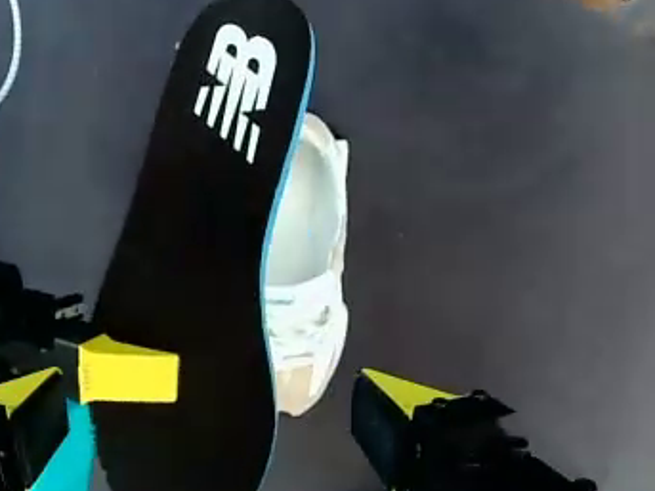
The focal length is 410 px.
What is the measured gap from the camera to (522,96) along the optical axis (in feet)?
1.348

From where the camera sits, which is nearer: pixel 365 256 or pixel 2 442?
pixel 2 442

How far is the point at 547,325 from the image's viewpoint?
423 mm

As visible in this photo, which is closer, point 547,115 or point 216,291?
point 216,291

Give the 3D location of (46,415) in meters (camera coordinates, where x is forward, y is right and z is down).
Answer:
(0.074, -0.064, 0.044)

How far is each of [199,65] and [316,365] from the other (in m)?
0.282

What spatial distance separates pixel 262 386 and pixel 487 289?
341mm

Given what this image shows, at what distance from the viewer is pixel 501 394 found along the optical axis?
0.428m

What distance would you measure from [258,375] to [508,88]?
0.421 meters

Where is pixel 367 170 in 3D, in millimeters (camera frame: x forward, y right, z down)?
(417, 43, -76)

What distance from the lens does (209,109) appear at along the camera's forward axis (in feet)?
0.486

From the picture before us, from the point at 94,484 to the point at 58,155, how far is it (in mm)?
472

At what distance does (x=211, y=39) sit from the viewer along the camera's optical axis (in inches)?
5.95

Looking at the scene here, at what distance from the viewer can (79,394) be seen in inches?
5.13

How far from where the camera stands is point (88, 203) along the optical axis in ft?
1.379

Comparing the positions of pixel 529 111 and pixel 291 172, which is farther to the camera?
pixel 529 111

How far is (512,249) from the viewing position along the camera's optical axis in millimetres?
419
